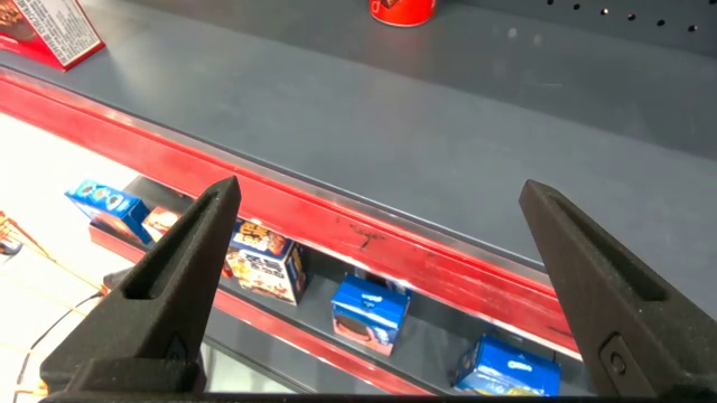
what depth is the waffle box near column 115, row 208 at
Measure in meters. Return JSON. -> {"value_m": 0.631}
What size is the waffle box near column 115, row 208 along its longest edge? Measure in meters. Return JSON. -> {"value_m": 0.142}
